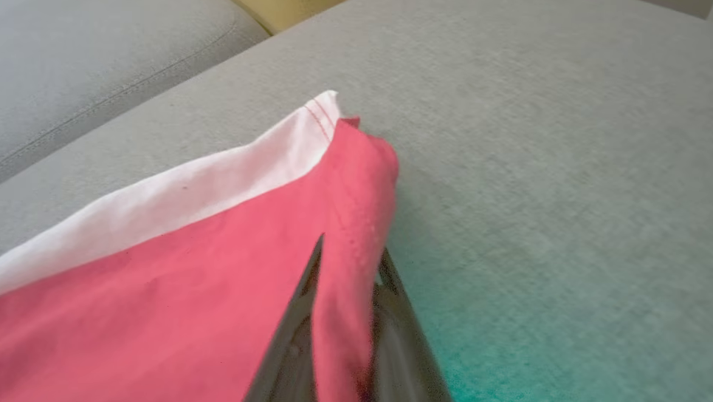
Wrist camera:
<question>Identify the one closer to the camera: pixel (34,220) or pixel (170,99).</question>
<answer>pixel (34,220)</answer>
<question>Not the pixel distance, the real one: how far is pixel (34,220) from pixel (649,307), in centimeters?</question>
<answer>28.3</answer>
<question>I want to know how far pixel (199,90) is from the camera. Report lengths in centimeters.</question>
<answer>25.9</answer>
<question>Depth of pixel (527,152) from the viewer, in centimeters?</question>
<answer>15.0</answer>
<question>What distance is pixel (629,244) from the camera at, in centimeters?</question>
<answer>11.8</answer>
